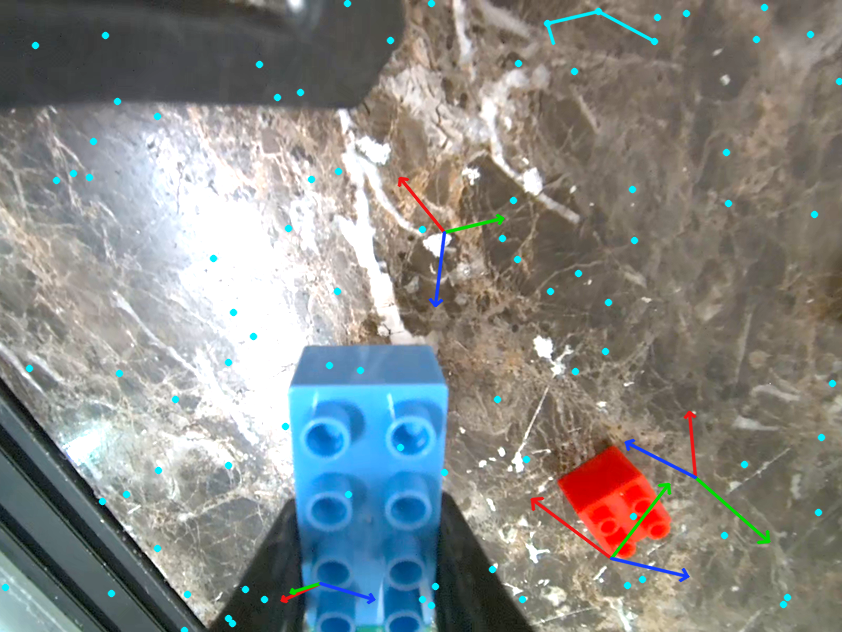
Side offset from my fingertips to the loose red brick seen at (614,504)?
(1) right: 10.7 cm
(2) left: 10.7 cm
(1)
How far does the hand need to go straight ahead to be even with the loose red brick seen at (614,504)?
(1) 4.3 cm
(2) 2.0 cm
(1)
